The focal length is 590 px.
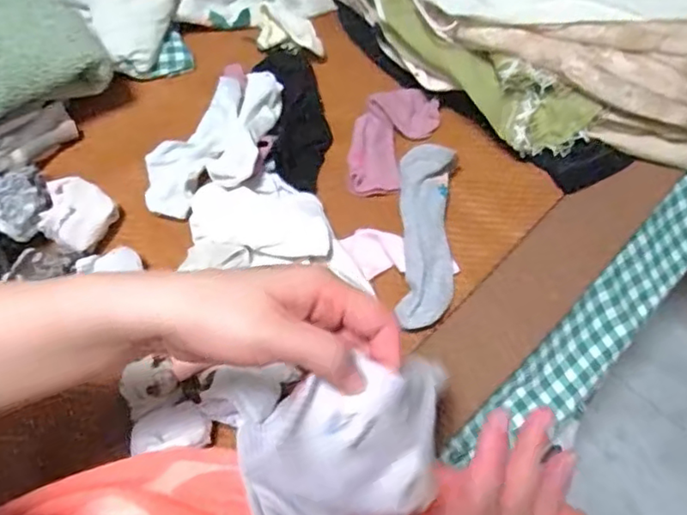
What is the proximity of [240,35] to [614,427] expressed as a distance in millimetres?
858

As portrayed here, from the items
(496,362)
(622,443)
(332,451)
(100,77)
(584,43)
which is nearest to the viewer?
(332,451)

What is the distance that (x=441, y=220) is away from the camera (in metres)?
0.592

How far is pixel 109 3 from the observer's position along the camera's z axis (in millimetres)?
699

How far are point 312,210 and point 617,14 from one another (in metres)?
0.363

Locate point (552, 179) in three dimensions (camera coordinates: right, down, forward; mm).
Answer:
(222, -82, 627)

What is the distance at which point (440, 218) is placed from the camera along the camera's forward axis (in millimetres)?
592

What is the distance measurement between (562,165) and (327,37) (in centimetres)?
33.6

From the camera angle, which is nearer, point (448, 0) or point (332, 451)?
point (332, 451)

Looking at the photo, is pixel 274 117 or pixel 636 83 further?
pixel 274 117

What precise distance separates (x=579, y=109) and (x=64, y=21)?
1.819ft

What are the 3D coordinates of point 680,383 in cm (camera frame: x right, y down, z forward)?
(59.3, 22.1, 104.0)

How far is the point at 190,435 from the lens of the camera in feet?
1.648

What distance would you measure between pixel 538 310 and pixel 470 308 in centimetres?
6.3

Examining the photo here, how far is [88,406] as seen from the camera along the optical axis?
1.717 ft

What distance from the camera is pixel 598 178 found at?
63.2 centimetres

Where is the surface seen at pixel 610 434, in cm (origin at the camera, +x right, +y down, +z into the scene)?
(44.8, 29.8, 99.4)

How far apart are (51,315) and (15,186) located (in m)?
0.374

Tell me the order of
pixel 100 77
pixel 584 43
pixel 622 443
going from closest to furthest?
1. pixel 584 43
2. pixel 100 77
3. pixel 622 443

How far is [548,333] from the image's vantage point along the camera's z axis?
553mm

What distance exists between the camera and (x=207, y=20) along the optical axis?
2.459 ft

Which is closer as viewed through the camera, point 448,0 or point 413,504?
point 413,504

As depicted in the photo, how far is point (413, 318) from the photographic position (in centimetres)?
54.7
